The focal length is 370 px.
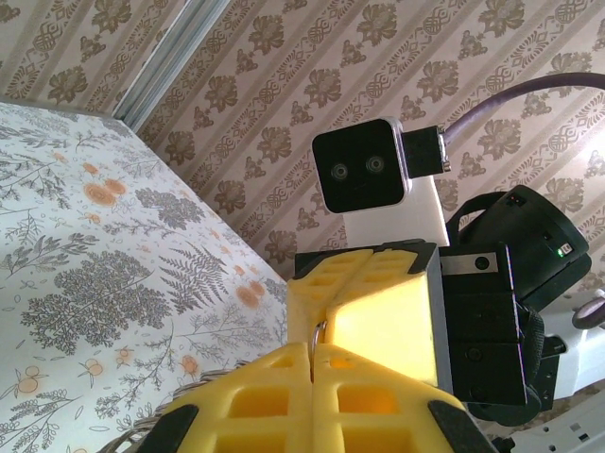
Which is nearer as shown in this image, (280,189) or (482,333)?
(482,333)

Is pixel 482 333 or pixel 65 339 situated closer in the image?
pixel 482 333

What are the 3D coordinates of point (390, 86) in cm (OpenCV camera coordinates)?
(14.6, -24.2, 63.0)

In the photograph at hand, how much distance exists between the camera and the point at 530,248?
0.210m

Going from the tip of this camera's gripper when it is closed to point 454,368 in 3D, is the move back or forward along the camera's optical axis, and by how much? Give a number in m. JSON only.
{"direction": "forward", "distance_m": 0.062}

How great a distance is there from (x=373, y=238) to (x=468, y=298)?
0.172 ft

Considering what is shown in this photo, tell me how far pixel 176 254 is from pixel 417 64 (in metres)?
0.492

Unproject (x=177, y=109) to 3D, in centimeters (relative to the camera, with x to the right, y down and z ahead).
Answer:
(-25.4, -23.2, 72.4)

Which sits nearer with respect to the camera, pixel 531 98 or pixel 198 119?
pixel 531 98

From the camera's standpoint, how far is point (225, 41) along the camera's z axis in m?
0.680

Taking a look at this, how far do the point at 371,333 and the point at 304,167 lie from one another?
60.1cm

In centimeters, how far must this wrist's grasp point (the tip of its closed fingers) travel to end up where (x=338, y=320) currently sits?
1.3

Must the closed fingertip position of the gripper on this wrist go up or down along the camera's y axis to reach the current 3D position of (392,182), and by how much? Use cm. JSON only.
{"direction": "up", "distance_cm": 5.6}

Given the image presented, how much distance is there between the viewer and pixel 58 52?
1.723 ft

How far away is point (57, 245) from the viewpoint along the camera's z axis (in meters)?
0.358

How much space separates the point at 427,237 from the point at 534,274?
0.084 meters

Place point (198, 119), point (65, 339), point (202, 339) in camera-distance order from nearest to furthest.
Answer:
1. point (65, 339)
2. point (202, 339)
3. point (198, 119)

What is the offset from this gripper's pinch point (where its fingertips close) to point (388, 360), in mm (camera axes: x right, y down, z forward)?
(22, 3, 10)

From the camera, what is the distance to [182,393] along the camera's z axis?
13.22 inches

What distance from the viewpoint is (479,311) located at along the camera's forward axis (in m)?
0.157

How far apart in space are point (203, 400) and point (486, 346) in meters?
0.129

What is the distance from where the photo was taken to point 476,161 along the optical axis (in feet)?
2.043

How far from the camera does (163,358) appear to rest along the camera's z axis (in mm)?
349

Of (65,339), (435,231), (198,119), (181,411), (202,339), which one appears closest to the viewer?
(181,411)

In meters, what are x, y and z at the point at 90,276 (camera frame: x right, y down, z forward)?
(-0.212, 0.049, 0.360)

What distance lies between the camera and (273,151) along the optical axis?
27.35 inches

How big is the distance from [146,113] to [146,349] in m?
0.543
